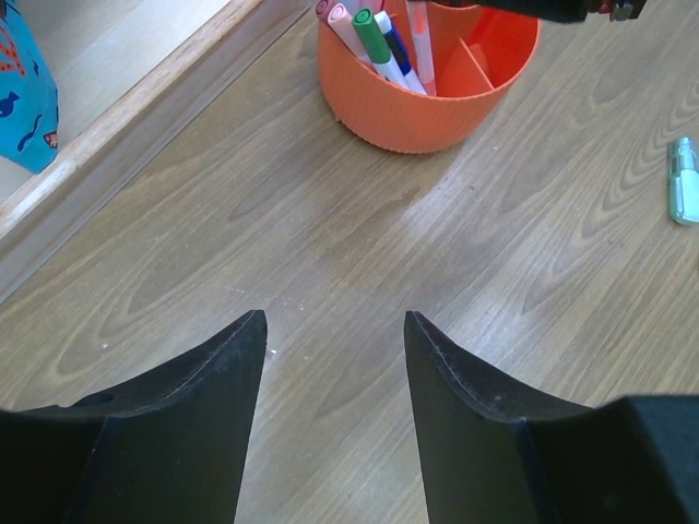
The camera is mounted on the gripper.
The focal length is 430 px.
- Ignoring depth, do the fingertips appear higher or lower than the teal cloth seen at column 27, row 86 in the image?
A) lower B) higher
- A
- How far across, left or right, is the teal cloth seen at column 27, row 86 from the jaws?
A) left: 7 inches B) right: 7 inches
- A
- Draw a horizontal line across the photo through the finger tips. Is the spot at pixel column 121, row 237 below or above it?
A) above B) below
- A
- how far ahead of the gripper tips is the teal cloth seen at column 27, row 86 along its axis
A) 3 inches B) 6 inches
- B
